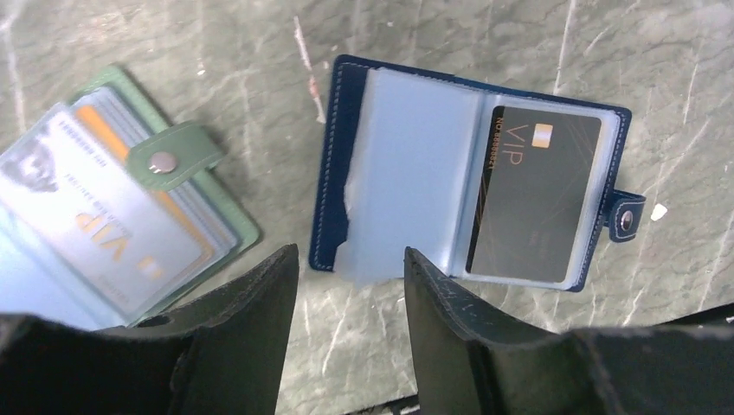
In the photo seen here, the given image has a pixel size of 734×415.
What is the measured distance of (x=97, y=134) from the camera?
164 millimetres

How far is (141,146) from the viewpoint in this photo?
0.474 ft

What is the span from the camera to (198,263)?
7.14 inches

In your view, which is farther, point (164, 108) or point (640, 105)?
point (640, 105)

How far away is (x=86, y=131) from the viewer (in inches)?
6.41

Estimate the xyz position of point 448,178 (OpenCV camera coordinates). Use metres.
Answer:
(0.040, -0.015, 0.183)

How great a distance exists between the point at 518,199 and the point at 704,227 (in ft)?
0.42

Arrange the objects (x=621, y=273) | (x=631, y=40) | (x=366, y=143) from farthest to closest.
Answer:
(x=621, y=273)
(x=631, y=40)
(x=366, y=143)

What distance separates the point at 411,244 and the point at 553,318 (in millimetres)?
107

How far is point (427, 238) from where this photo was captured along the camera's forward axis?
189mm

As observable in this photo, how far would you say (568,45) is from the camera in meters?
0.19

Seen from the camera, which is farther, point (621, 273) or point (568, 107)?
point (621, 273)

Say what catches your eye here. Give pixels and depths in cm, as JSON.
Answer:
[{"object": "black card", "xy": [535, 194], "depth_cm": 18.6}, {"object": "green-edged holder", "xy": [112, 216], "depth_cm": 17.2}]

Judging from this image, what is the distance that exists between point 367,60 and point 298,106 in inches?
1.61

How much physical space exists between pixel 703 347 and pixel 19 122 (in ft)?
0.80

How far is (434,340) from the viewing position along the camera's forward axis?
0.270 ft

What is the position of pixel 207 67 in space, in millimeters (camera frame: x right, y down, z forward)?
(-75, -68, 175)

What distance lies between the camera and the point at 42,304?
18.4 cm
